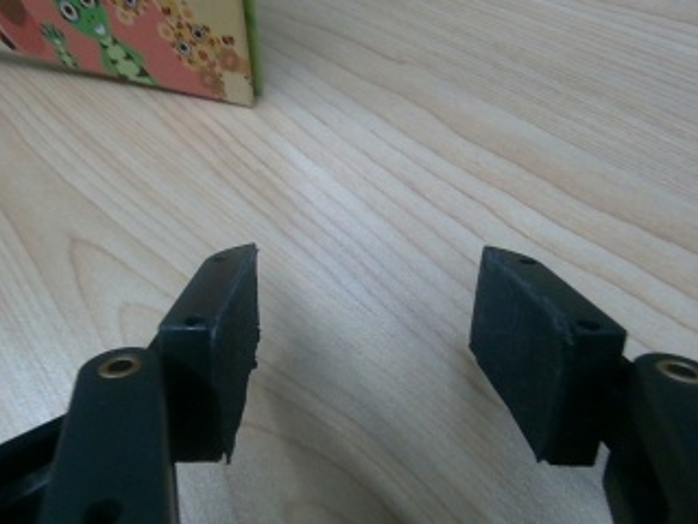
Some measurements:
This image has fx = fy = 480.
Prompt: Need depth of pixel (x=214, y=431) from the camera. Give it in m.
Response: Approximately 0.071 m

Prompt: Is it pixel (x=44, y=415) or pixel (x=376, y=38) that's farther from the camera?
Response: Pixel (x=376, y=38)

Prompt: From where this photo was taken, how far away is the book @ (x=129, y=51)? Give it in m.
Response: Approximately 0.165 m

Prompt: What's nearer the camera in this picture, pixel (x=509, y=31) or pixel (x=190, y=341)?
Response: Pixel (x=190, y=341)

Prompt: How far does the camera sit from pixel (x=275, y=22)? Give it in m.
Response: Approximately 0.199 m

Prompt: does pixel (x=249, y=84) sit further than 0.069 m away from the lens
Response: Yes

